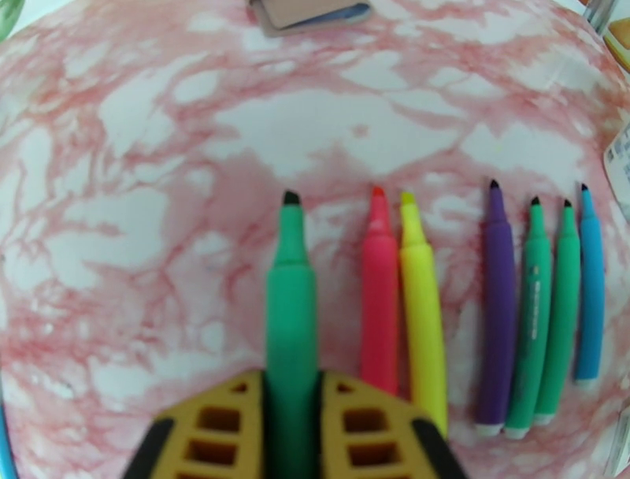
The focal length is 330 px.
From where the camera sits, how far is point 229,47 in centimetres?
19.2

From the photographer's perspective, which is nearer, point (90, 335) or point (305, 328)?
point (305, 328)

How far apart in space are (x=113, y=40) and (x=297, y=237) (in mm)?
256

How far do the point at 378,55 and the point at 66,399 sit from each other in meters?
0.277

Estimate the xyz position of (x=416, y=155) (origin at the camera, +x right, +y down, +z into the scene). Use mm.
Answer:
(60, -37, 159)

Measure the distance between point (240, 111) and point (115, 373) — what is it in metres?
0.153

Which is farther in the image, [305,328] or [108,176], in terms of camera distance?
[108,176]

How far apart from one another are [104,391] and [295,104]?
0.602 feet

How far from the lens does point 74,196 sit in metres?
0.162

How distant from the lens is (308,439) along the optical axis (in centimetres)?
7.2

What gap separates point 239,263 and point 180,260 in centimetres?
2.9

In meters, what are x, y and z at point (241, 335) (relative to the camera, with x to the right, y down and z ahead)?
(-0.025, 0.046, 0.135)

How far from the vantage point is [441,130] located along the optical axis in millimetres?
163

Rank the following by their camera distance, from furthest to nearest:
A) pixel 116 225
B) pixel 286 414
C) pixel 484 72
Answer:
pixel 484 72
pixel 116 225
pixel 286 414

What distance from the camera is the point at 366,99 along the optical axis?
0.172 metres

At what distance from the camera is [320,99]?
173mm

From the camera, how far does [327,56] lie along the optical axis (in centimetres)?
18.5

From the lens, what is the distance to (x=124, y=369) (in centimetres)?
13.0

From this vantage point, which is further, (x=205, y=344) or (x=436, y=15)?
(x=436, y=15)

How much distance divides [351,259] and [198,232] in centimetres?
7.2

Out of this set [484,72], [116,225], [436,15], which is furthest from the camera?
[436,15]

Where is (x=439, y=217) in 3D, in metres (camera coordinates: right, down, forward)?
(0.068, -0.005, 0.147)

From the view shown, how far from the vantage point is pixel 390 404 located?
0.220 feet
